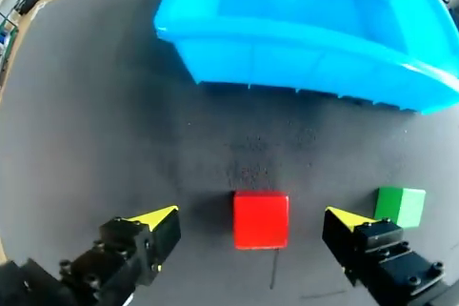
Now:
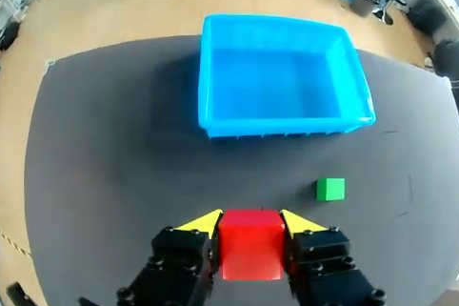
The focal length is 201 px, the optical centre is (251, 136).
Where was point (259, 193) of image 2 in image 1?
hidden
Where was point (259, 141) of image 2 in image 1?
[291, 100]
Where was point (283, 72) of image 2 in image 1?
[334, 4]
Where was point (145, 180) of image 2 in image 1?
[85, 148]
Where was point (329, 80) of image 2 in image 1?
[397, 32]
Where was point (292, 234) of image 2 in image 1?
on the gripper
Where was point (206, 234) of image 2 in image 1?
on the gripper
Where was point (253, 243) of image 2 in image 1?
moved
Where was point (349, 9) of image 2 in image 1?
out of view
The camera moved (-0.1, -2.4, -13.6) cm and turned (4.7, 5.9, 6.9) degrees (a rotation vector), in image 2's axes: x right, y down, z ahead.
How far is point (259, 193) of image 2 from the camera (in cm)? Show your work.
Same point in image 1: hidden, so can't triangulate
Depth ~ 26.0 cm
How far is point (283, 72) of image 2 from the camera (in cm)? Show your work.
Same point in image 1: (334, 4)
Lens distortion: too large to triangulate
Depth ~ 30.9 cm
